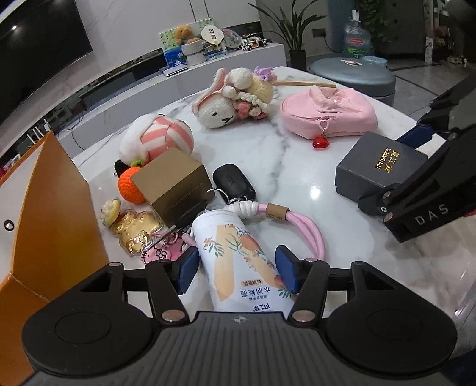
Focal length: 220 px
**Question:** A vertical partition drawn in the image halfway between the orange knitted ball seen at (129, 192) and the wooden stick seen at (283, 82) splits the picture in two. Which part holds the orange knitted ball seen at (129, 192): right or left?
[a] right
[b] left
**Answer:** [b] left

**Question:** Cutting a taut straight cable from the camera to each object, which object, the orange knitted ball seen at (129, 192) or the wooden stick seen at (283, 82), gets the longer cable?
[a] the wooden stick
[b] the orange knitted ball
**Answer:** [a] the wooden stick

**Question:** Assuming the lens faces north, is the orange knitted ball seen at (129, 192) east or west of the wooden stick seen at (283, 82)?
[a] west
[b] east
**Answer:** [a] west

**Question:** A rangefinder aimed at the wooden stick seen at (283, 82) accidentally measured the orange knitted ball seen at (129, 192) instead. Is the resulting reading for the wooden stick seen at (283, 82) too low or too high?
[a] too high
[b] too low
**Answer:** [b] too low

